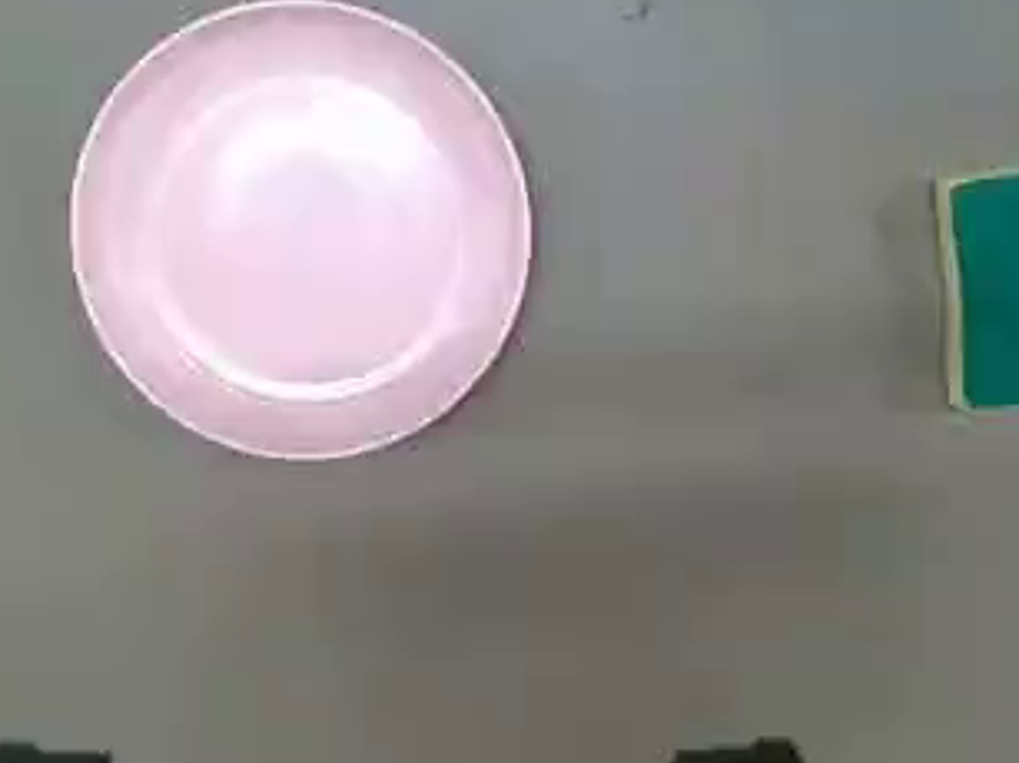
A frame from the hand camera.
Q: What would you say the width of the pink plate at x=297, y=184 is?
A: 7.8 inches
